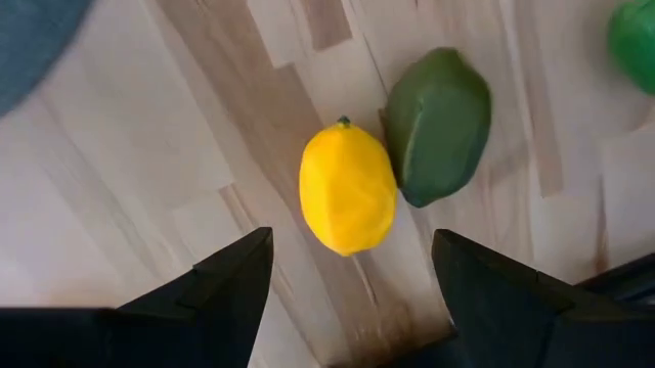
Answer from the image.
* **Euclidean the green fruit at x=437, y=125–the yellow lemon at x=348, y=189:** 5.0 centimetres.
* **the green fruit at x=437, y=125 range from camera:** 15.0 centimetres.
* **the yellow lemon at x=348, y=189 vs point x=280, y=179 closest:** The yellow lemon at x=348, y=189.
